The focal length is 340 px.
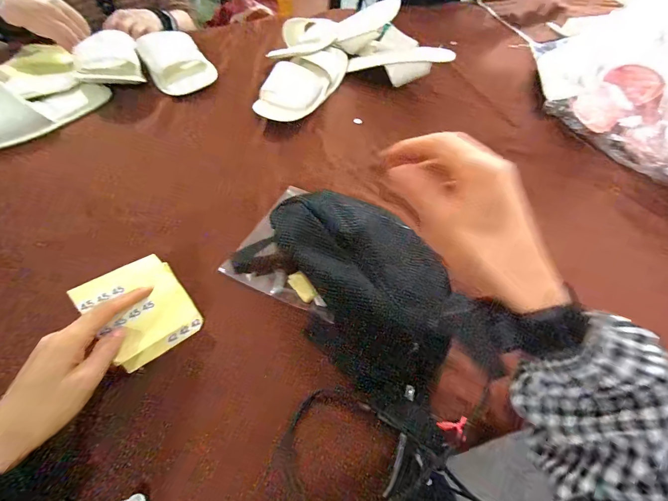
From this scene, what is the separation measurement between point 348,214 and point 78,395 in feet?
1.041

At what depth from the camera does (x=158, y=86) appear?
64.5 centimetres

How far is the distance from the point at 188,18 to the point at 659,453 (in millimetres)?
1166

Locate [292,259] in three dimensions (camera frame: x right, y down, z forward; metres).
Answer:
(-0.052, 0.011, 0.423)

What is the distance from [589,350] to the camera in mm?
221

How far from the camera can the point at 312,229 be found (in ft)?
1.389

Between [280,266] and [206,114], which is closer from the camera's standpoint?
[280,266]

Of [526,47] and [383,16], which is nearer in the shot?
[383,16]

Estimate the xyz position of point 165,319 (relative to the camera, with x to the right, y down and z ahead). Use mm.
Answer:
(-177, 73, 353)

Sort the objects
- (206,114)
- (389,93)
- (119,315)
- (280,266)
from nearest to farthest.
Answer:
(119,315) < (280,266) < (206,114) < (389,93)

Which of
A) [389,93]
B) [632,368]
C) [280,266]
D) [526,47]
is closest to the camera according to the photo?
[632,368]

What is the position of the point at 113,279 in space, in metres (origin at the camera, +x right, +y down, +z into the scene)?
(-0.219, 0.028, 0.335)

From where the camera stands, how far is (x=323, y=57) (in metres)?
0.714

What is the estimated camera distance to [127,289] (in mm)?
340

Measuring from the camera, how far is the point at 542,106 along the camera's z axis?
66.5cm

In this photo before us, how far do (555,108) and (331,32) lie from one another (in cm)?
48.1

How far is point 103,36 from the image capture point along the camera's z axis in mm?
613

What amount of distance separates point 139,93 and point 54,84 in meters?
0.143

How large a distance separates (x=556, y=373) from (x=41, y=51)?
98.9cm

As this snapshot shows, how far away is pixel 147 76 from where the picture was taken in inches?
25.60

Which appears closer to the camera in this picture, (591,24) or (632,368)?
(632,368)

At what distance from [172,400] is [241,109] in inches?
19.79

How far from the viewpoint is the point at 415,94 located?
71.2cm
